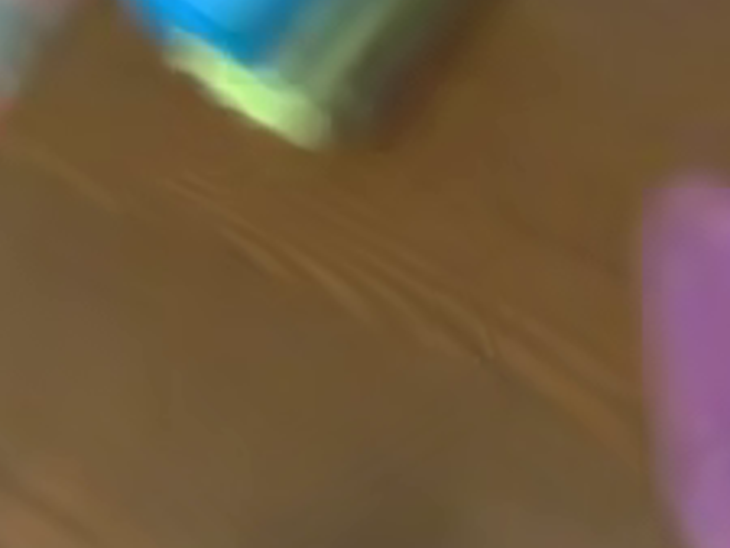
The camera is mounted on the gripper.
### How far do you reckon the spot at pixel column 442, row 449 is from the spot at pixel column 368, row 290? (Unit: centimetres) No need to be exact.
roughly 10 centimetres

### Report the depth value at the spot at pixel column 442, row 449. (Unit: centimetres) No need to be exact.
About 49 centimetres.

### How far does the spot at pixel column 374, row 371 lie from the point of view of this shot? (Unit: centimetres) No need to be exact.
53 centimetres, roughly.

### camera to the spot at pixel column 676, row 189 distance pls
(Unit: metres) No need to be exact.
It's about 0.48 metres away.

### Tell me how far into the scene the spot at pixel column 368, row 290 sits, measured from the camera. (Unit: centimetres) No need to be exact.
Estimated at 55 centimetres.

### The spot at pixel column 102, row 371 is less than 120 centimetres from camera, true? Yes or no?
Yes

